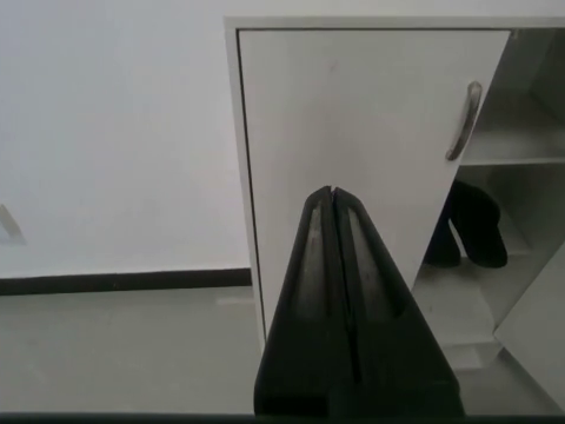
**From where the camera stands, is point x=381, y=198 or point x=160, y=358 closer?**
Point x=381, y=198

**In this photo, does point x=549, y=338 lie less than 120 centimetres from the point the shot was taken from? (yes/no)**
Yes

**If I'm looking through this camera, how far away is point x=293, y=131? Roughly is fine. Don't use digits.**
Forty-three centimetres

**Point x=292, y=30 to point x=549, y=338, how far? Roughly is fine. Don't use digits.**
Seventy-seven centimetres

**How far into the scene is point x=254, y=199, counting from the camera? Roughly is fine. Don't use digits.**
Forty-nine centimetres

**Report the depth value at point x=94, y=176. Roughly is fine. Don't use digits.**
Eighty-six centimetres

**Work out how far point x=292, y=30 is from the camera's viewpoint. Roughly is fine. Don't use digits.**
Thirty-five centimetres

